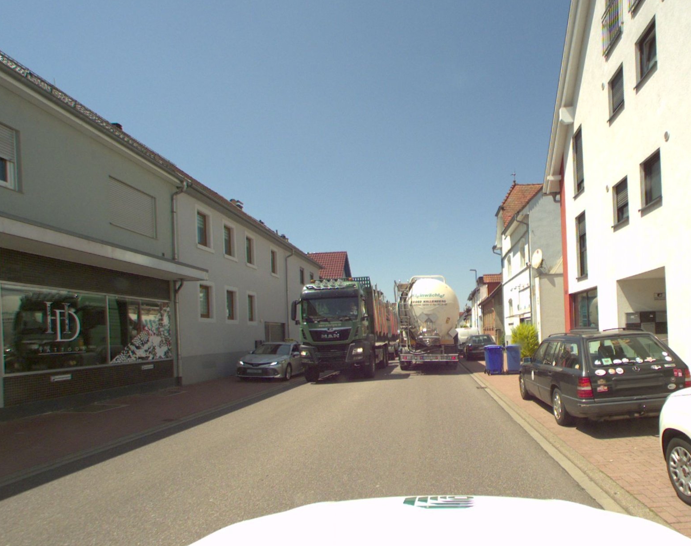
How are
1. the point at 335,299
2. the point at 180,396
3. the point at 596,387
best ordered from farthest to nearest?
the point at 335,299 → the point at 180,396 → the point at 596,387

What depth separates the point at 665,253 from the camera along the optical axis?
324 inches

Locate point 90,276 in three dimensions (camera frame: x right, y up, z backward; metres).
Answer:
(-6.12, -0.19, -12.32)

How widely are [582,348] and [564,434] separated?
4.08 ft

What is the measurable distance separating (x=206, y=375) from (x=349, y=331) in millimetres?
5648

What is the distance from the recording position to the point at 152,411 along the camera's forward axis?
10.6 m

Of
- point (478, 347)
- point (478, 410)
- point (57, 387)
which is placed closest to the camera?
point (478, 410)

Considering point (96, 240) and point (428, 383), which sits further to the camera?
point (428, 383)

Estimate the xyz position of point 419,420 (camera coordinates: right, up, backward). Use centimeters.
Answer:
(133, -257, -730)

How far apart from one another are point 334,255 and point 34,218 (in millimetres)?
33086

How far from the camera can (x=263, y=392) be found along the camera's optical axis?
13680mm

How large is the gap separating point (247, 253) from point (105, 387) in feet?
36.3

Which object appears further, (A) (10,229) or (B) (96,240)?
(B) (96,240)

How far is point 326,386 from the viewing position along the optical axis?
1396 centimetres

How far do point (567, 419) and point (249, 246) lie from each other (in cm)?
1851

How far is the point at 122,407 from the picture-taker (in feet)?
37.0

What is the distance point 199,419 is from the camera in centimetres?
940

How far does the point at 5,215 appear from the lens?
34.1 feet

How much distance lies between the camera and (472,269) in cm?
4449

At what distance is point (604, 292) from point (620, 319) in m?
1.20

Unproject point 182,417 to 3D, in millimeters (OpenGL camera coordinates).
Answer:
(-3301, -3040, -9595)

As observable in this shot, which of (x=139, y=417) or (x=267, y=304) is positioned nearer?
(x=139, y=417)

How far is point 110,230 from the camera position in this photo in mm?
13092
